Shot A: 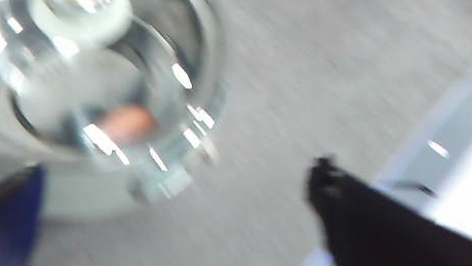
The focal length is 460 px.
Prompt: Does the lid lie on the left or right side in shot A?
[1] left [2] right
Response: 1

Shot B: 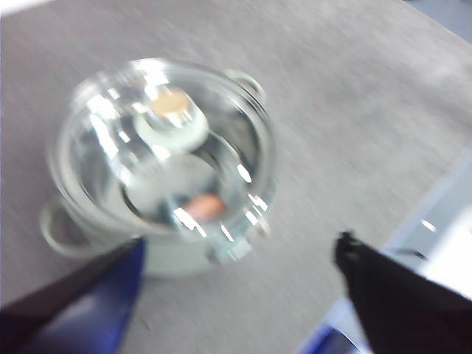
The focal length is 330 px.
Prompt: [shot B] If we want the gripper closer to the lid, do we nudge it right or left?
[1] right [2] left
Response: 2

